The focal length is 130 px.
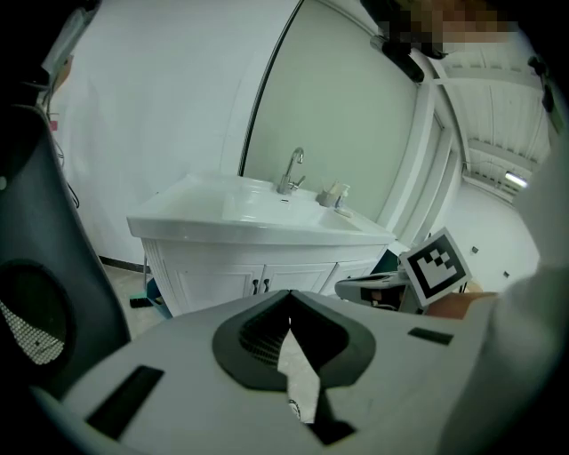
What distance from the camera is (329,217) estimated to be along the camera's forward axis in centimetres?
78.0

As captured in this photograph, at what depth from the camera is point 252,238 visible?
306mm

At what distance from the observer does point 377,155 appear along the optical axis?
3.412 ft

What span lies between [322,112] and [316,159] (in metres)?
0.344

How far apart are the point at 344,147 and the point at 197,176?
1028 mm

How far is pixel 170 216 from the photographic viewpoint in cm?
22.5

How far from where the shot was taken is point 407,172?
1.137 m

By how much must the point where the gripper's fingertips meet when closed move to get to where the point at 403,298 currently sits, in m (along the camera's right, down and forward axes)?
(0.128, 0.031, 0.006)

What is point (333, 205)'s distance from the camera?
2.842ft

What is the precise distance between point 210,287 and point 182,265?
120 mm

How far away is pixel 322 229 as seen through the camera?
39.2 cm

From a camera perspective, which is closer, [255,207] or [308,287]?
[308,287]

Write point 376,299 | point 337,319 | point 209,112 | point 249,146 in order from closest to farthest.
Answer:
point 337,319 < point 376,299 < point 209,112 < point 249,146

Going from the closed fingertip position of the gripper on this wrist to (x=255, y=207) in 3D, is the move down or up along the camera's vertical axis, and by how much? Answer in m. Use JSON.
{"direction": "up", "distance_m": 0.147}

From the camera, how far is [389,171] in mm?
1175

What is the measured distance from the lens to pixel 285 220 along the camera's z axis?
2.380 feet

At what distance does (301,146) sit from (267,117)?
292 millimetres

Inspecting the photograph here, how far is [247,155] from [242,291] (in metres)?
0.755

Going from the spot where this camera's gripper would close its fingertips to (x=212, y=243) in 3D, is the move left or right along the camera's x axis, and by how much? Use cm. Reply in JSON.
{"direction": "left", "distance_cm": 18.8}

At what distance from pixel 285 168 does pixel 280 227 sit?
0.679 meters

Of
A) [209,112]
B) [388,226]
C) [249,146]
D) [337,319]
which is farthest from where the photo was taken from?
[388,226]

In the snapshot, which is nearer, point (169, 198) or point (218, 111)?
point (169, 198)

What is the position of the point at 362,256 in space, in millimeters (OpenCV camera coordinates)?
(343, 137, 556)

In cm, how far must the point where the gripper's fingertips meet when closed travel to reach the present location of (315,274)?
42.6

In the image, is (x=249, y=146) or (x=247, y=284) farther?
(x=249, y=146)

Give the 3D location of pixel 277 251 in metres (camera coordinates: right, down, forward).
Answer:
(-0.026, 0.071, 0.379)

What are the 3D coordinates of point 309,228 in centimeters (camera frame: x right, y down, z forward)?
(6.3, 0.7, 36.6)
